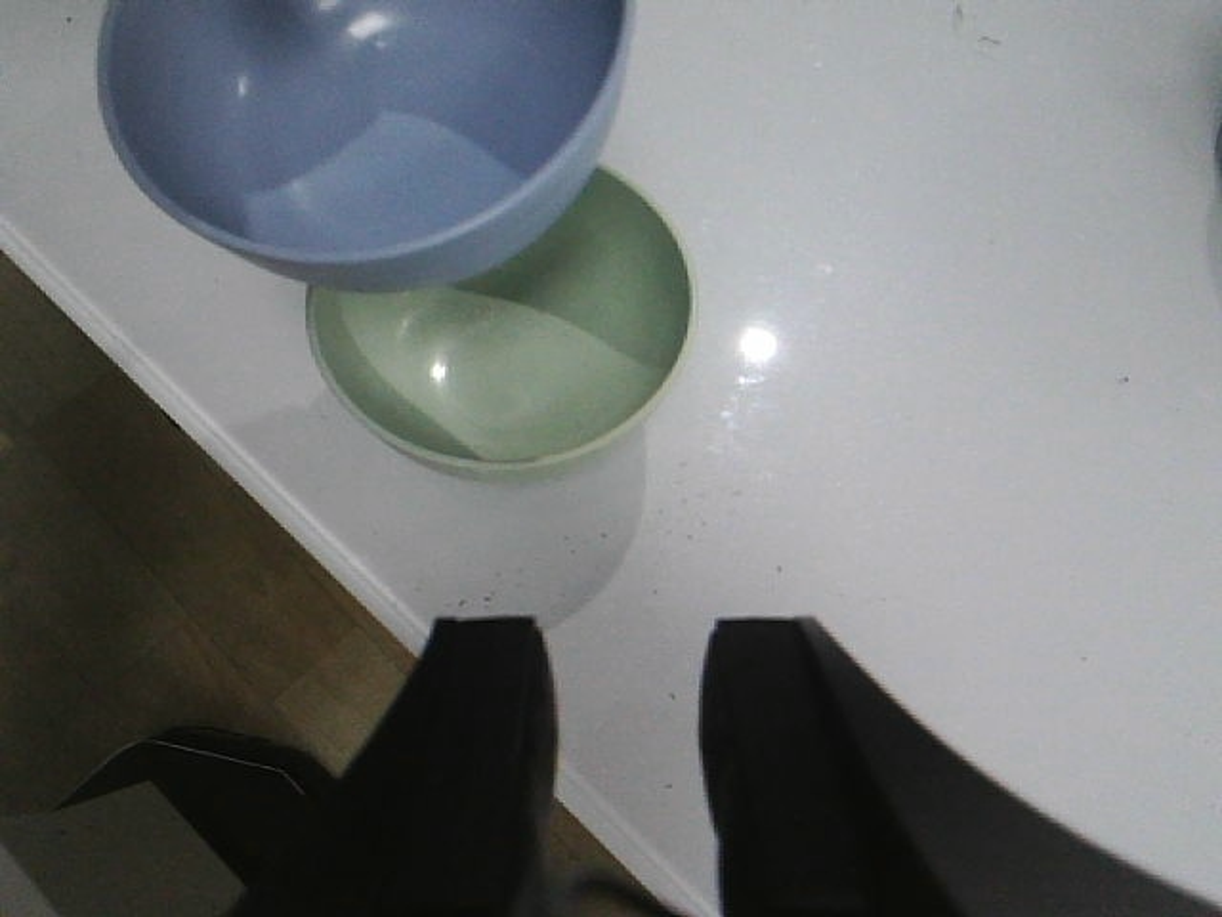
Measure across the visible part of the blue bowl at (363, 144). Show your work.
Actual span ≈ 12.0 cm
Edge pixels: (113, 145), (600, 145)
Apparent span = 600 − 113 = 487 px
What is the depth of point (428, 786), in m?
0.082
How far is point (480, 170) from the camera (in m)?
0.293
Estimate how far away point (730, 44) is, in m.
0.467
